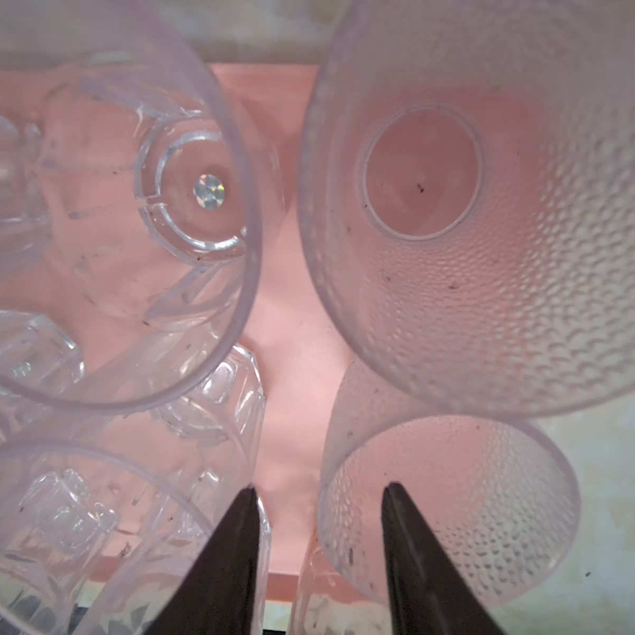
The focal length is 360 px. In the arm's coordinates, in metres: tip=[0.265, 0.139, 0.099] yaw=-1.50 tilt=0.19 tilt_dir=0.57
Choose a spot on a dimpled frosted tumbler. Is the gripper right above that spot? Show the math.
Dimpled frosted tumbler: pixel (462, 137)
Spot straight below the gripper: (331, 357)
Error right in the picture: about 0.051 m
Error up in the picture: about 0.093 m
Picture right, in the arm's axes = (cos(yaw), sin(yaw)) = (cos(-1.50), sin(-1.50)) = (0.071, -0.997)
Picture up, in the arm's axes = (-sin(yaw), cos(yaw)) = (0.997, 0.071)
Move = error right * picture right + error up * picture up = 0.051 * (0.071, -0.997) + 0.093 * (0.997, 0.071) = (0.096, -0.044) m
Target = tip + move = (0.265, 0.139) + (0.096, -0.044) = (0.361, 0.095) m
Distance to move = sqrt(0.096^2 + (-0.044)^2) = 0.106 m
Lined up (within 0.02 m)? 0.106 >= 0.02, so no
